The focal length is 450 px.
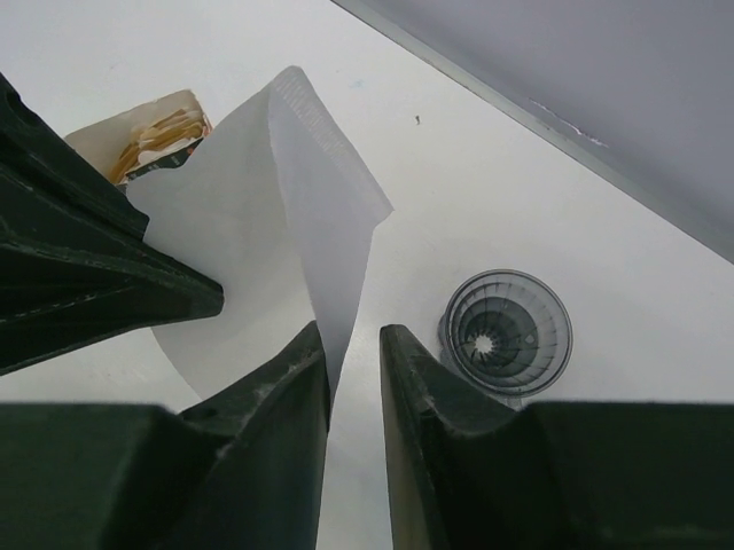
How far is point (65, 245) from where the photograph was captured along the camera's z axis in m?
0.107

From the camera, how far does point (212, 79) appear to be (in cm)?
53.1

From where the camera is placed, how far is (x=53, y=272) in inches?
4.54

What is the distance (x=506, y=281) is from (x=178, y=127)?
30.9cm

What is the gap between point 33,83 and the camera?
0.531 meters

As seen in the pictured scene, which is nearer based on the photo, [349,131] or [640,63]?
[640,63]

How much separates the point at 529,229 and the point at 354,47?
30.2 centimetres

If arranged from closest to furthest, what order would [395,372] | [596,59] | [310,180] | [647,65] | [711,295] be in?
[395,372] < [310,180] < [647,65] < [596,59] < [711,295]

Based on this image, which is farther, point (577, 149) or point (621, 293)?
point (577, 149)

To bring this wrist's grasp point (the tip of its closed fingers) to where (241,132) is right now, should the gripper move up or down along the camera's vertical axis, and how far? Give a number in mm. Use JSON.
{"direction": "up", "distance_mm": 53}

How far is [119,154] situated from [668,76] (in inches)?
18.85

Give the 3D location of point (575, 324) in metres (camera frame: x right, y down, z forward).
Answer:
(0.212, 0.054, 0.449)

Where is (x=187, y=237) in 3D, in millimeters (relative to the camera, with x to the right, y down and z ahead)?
(-52, -10, 131)

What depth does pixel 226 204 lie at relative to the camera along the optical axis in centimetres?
12.2

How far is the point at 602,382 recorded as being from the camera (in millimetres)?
434

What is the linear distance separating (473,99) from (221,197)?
472 mm

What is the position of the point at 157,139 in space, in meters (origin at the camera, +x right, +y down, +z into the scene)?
(-0.174, -0.112, 0.378)

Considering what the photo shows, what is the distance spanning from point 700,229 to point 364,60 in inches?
16.61

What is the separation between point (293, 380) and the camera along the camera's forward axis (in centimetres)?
8.9

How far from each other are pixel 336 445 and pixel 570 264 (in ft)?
0.979

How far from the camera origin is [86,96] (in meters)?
0.525

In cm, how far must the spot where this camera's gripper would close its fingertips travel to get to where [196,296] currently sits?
5.3

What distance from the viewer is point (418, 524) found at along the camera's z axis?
0.065m

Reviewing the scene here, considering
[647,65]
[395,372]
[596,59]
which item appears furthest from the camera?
[596,59]

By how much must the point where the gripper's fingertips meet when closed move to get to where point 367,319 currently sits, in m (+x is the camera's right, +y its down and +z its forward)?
(0.006, 0.029, 0.302)

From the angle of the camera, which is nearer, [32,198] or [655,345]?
[32,198]

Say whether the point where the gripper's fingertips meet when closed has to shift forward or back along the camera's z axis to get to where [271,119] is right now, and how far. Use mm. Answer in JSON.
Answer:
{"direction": "back", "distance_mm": 42}
